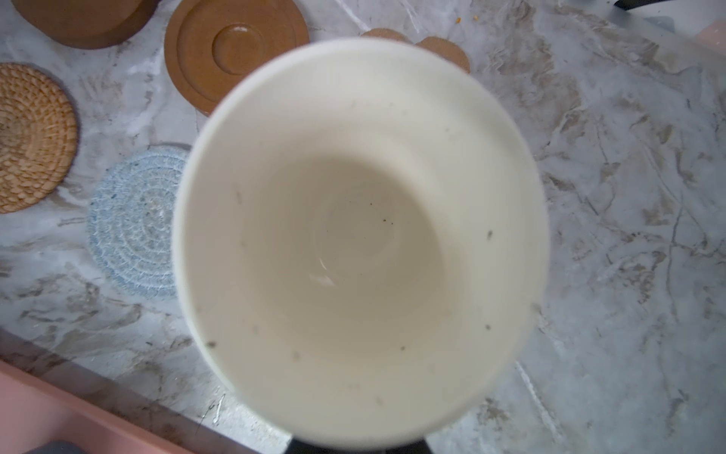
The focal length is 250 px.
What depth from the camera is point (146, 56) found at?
8.00 inches

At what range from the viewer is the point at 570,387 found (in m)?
0.195

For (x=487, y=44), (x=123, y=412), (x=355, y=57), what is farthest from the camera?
(x=487, y=44)

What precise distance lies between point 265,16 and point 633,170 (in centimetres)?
32.0

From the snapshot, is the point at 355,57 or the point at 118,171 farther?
the point at 118,171

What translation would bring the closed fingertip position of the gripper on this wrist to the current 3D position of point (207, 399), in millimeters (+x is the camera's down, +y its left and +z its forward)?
(69, 109, 91)

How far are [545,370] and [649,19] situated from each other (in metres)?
0.320

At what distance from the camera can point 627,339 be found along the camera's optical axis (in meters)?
0.199

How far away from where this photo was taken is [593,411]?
0.637 feet

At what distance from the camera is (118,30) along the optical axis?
196 millimetres

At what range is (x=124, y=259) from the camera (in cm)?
18.5

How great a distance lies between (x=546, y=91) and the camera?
0.213m

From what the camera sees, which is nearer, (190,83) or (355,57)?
(355,57)

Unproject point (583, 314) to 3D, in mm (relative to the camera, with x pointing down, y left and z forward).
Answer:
(66, -178, 200)

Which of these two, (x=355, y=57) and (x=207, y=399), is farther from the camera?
(x=207, y=399)

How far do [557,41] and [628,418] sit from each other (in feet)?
0.946

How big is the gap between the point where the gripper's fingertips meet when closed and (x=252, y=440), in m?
0.151

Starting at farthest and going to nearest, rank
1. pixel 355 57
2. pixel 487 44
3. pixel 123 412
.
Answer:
pixel 487 44 → pixel 123 412 → pixel 355 57

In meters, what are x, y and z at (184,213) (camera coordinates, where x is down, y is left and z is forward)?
(-0.002, 0.036, 0.052)

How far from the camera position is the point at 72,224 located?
0.191 metres

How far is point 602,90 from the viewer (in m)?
0.215

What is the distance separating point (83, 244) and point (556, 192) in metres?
0.369

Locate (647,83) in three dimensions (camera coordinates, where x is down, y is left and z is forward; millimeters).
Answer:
(-113, -248, 217)

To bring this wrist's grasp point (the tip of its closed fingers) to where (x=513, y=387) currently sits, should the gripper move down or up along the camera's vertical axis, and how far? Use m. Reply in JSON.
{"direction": "down", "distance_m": 0.065}

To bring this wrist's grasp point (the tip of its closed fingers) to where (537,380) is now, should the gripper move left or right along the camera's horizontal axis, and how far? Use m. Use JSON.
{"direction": "right", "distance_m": 0.139}

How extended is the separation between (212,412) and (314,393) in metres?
0.184

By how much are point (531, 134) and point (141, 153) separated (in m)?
0.306
